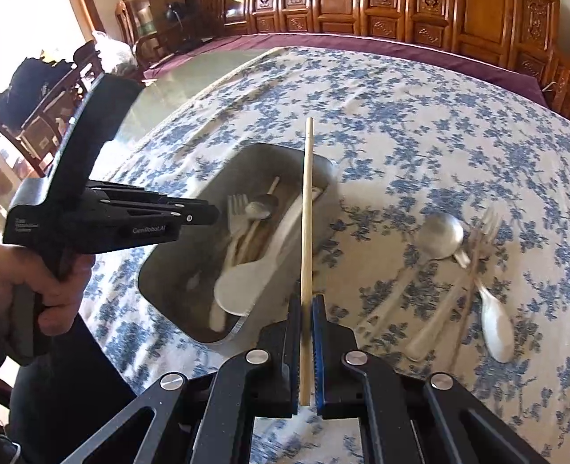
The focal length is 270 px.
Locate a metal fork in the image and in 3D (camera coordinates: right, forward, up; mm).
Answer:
(481, 230), at (214, 244, 3)

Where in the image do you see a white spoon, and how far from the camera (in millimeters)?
[496, 328], 171 millimeters

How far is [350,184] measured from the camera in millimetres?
316

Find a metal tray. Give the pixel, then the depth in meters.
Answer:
(165, 265), 0.259 meters

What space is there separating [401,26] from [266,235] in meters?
1.246

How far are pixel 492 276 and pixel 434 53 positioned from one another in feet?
3.473

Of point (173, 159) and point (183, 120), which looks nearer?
point (173, 159)

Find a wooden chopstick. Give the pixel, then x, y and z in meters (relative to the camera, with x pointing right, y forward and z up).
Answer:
[308,203], at (0.014, 0.162, 0.017)

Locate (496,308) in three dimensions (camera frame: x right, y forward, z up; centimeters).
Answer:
(18.4, 18.0, -6.7)

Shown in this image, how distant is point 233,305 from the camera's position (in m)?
0.222

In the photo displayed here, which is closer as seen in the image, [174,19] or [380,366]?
[380,366]

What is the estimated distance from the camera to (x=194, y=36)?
1464 mm

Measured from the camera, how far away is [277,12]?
1193mm

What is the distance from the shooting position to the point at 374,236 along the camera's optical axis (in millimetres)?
268

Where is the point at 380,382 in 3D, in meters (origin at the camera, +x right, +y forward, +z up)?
(0.026, 0.066, -0.043)

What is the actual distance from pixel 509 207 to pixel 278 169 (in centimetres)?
29.4

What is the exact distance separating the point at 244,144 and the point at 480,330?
1.278 feet

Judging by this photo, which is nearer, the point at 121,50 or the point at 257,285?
the point at 257,285

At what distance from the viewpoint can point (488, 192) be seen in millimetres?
271

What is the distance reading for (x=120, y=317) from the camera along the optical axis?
0.267 meters

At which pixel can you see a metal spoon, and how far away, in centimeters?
(261, 207), 30.5 centimeters

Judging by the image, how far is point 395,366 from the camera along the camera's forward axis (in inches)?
7.56
